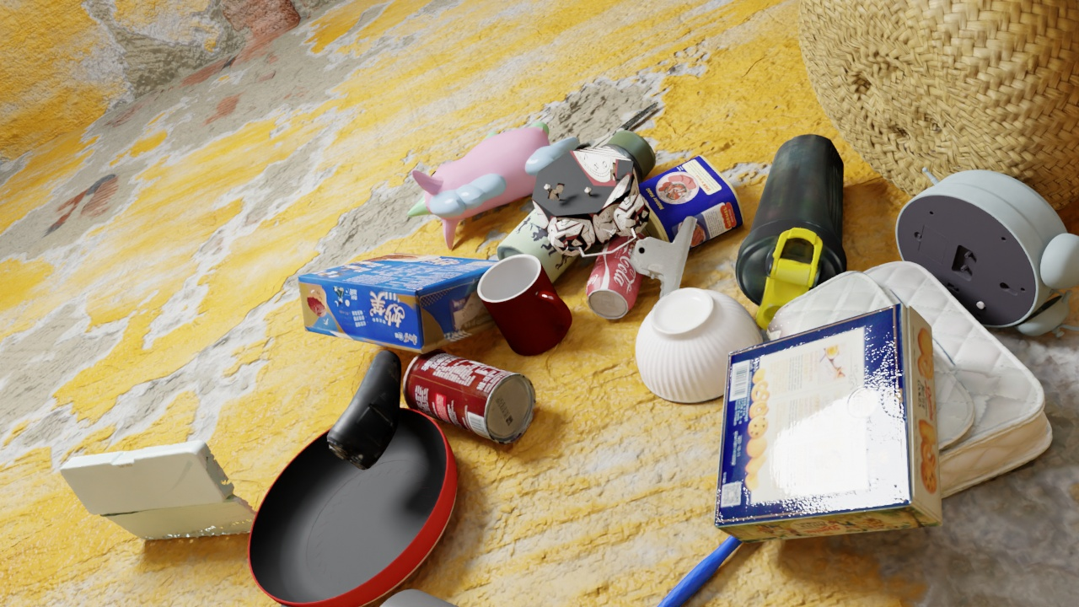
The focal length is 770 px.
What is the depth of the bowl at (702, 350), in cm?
71.0
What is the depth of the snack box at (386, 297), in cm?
88.2
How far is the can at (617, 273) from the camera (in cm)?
82.4
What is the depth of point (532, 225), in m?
0.89
